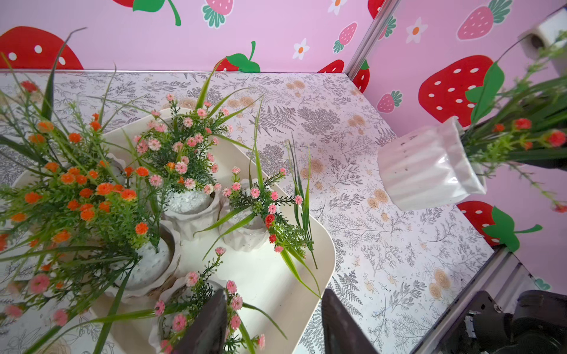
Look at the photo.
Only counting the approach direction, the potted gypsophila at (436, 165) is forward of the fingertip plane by 0.131 m.
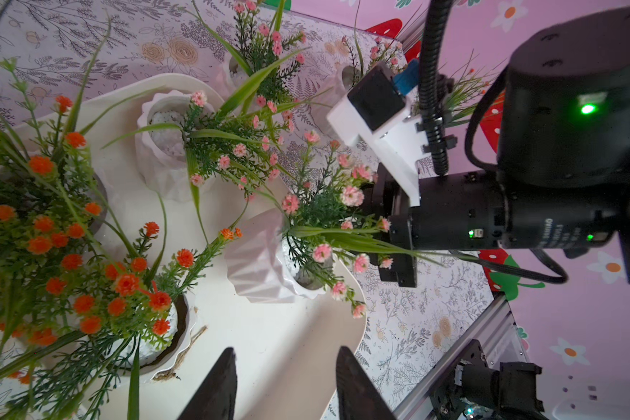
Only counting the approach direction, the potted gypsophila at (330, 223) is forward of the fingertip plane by 0.072 m.
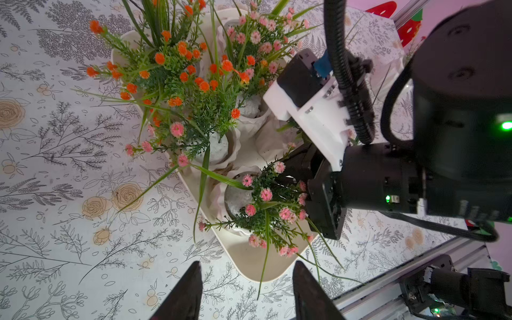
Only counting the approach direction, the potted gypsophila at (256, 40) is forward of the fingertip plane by 0.150 m.
